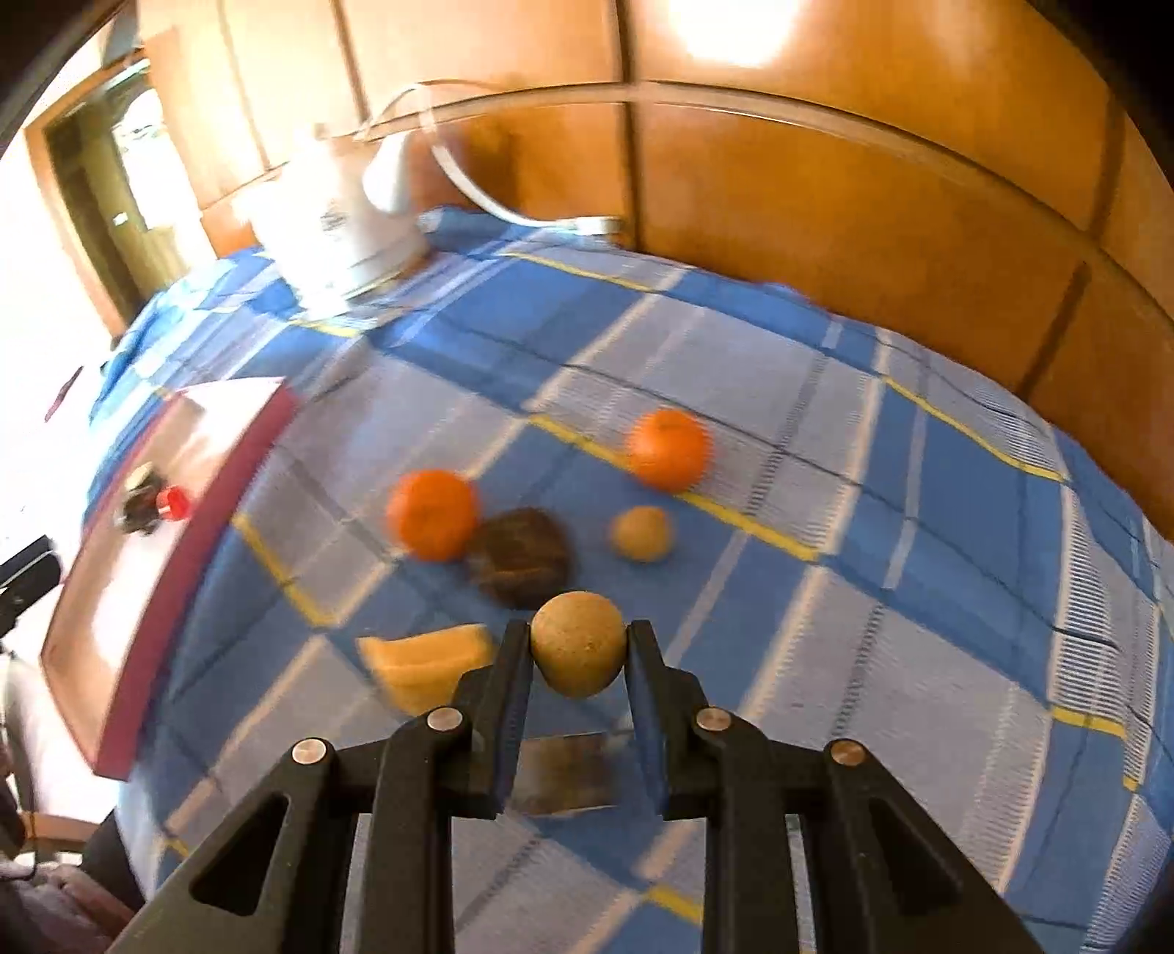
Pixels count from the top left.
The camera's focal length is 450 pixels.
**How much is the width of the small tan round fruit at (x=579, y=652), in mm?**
24 mm

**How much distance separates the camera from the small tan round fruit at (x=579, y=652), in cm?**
10.8 cm

